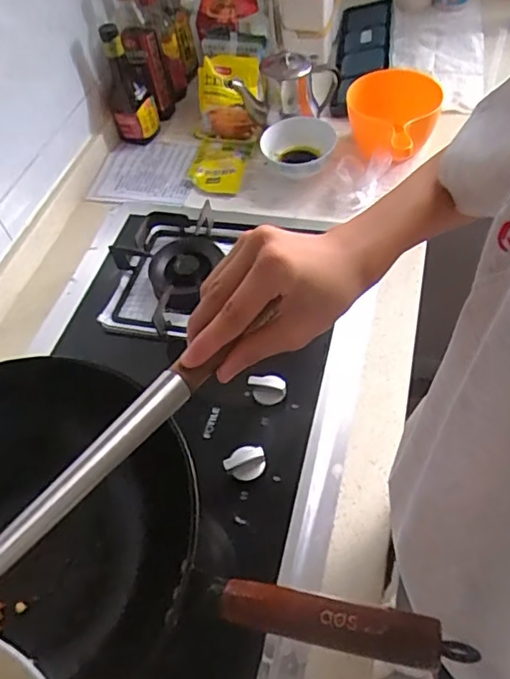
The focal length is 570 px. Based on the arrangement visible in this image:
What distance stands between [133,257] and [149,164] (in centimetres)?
26.3

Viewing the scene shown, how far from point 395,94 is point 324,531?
0.73 meters

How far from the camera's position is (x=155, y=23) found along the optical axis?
993mm

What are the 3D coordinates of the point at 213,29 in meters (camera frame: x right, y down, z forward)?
(-0.074, -0.554, 0.992)

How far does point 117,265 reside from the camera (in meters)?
0.84

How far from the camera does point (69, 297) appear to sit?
0.85 m

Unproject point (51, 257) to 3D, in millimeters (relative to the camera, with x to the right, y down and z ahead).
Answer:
(-319, -129, 901)

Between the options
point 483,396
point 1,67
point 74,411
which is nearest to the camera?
point 483,396

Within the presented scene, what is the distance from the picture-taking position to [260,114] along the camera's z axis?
3.221 feet

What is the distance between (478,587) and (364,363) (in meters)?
0.35

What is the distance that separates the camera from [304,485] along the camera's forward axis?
64.6 centimetres

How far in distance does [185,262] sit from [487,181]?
0.50 meters

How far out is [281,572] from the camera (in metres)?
0.59

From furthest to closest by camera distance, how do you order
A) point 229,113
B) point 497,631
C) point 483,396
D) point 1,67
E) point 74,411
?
point 229,113 → point 1,67 → point 74,411 → point 497,631 → point 483,396

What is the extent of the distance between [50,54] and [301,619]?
92.7 cm

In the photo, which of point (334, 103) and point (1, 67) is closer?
point (1, 67)

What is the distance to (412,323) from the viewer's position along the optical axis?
74.5 centimetres

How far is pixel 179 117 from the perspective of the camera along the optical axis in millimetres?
1108

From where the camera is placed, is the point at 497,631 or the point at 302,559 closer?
the point at 497,631

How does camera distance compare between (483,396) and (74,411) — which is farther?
(74,411)

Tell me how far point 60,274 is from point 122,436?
2.168ft

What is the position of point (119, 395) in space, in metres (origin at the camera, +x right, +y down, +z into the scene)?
(-0.138, 0.056, 0.588)

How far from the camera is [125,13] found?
2.984ft
